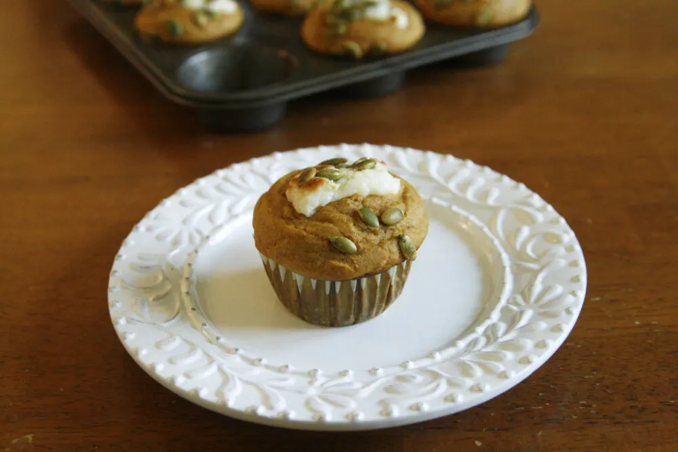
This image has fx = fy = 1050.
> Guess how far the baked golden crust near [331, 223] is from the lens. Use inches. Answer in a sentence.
The camera depth at the baked golden crust near [331, 223] is 17.3 inches.
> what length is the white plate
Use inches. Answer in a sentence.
The physical length of the white plate comes to roughly 8.1 inches.
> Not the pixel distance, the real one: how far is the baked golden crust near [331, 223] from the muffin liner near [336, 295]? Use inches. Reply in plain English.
Straight-line distance, the baked golden crust near [331, 223] to the muffin liner near [336, 295]: 1.3 inches.
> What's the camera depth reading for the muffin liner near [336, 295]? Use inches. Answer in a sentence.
The muffin liner near [336, 295] sits 17.7 inches from the camera.
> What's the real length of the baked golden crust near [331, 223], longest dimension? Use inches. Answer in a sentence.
The span of the baked golden crust near [331, 223] along its longest direction is 2.9 inches.
